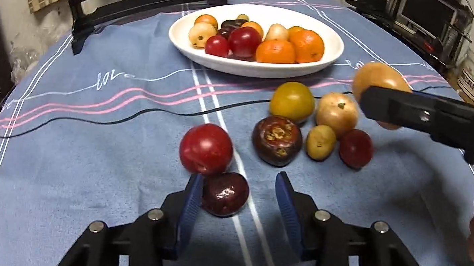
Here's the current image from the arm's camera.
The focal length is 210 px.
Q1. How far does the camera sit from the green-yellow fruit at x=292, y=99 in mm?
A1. 171 mm.

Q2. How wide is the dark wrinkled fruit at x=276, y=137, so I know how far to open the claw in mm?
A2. 40 mm.

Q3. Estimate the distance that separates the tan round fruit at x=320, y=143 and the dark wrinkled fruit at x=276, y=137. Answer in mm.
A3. 36 mm.

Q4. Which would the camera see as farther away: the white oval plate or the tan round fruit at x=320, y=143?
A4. The white oval plate.

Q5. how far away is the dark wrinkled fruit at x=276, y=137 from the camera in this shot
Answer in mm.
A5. 156 mm.

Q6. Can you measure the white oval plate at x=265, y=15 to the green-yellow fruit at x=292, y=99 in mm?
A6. 259 mm.

